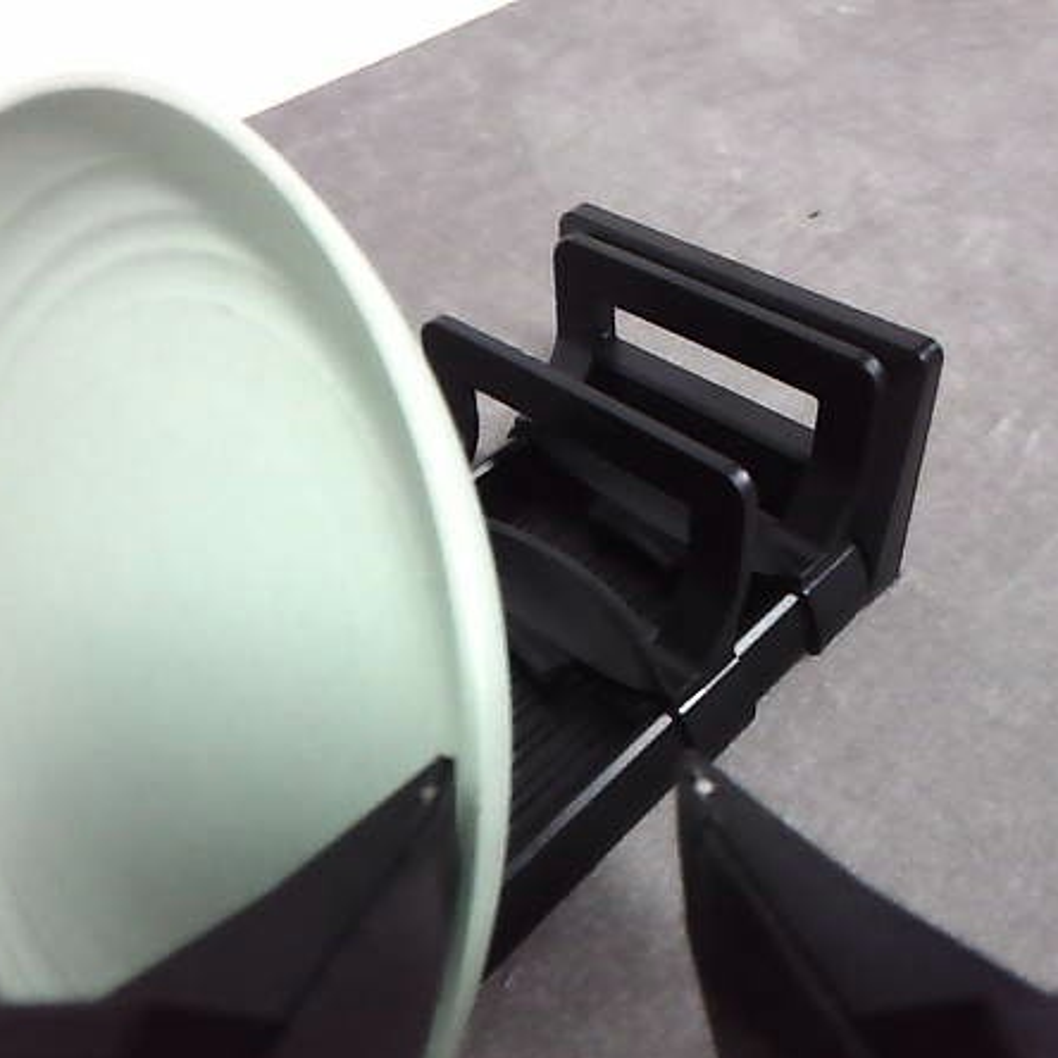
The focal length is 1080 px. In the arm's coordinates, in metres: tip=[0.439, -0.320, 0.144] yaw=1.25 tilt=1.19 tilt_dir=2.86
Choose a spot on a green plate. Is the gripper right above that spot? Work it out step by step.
Green plate: pixel (125, 575)
Spot straight below the gripper: below the picture
Gap right in the picture: about -0.082 m
Gap up in the picture: about 0.065 m
Picture right, in the arm's axes = (cos(yaw), sin(yaw)) = (cos(1.25), sin(1.25)) = (0.315, 0.949)
Picture up, in the arm's axes = (-sin(yaw), cos(yaw)) = (-0.949, 0.315)
Move = gap right * picture right + gap up * picture up = -0.082 * (0.315, 0.949) + 0.065 * (-0.949, 0.315) = (-0.088, -0.057) m
Goal = tip + move = (0.439, -0.320) + (-0.088, -0.057) = (0.351, -0.377) m
Distance to move = sqrt((-0.088)^2 + (-0.057)^2) = 0.105 m
Lined up (within 0.02 m)? 0.105 >= 0.02, so no
